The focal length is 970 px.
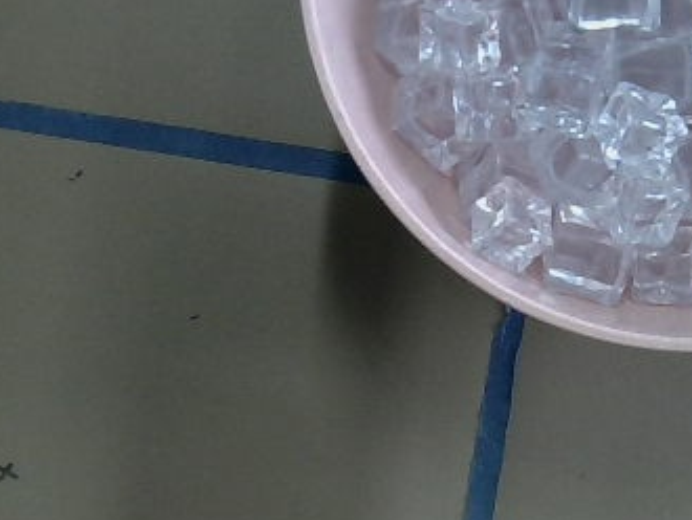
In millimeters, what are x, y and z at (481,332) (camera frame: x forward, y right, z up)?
(345, 49, -26)

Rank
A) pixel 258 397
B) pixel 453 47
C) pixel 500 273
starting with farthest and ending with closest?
pixel 258 397 > pixel 453 47 > pixel 500 273

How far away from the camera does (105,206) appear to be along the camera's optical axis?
0.368 meters

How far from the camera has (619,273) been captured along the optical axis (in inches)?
11.05

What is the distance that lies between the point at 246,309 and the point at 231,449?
5.1 cm

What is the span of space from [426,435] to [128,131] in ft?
0.508

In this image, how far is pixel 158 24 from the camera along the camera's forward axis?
1.216 feet

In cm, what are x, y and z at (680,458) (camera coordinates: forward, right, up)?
(33.1, 11.9, -7.0)

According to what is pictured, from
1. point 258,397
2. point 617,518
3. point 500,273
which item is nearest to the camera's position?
point 500,273

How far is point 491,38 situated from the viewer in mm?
290

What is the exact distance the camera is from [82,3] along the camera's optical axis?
375mm

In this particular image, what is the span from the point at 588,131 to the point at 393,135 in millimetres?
58

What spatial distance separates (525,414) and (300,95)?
141 mm

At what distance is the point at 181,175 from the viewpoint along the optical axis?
1.196ft

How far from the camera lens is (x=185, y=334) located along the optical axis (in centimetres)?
36.0

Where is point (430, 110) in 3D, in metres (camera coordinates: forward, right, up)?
(0.293, 0.026, 0.045)

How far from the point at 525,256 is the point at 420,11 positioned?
80 mm

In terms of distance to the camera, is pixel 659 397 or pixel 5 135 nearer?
pixel 659 397

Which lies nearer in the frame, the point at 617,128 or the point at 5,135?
the point at 617,128

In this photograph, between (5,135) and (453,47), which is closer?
(453,47)

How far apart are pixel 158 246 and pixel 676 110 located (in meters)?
0.189

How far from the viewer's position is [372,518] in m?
0.344

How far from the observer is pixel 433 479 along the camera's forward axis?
1.123 feet
